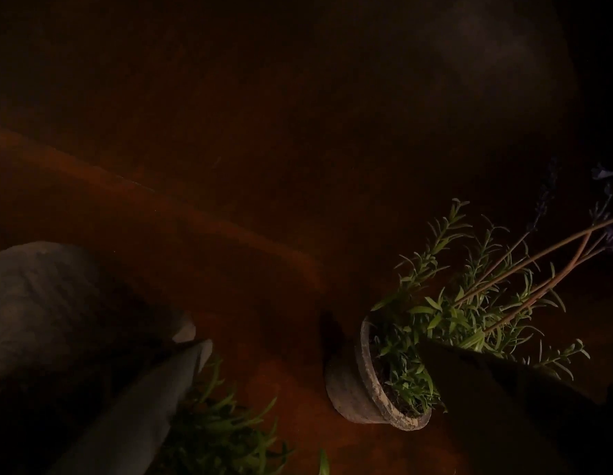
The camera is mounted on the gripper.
When you look at this picture and think about how far things are from the camera, which would you say is nearer, the point at (250,284) or the point at (391,7)?
point at (391,7)
Please give distance of the point at (378,213) from the point at (288,277). (Unit: centimeters) Digits only.
11.3
Hey, which is nearer the camera, the point at (233,233) or the point at (327,92)?
point at (327,92)
Please estimate how far the point at (391,7) lies from the point at (327,92). (Unit: centimeters) Digits only.
6.7
So how far away from us is the point at (281,263) in this picture, in centimeters? Digits only.
33.5
In three-dimensional space, how far apart are the point at (281,263) and the point at (233,233), in centimeters? Digits only.
5.8
how far away is the point at (378,213) from the camera in this shot
(Unit: centimeters) Digits only.
34.2
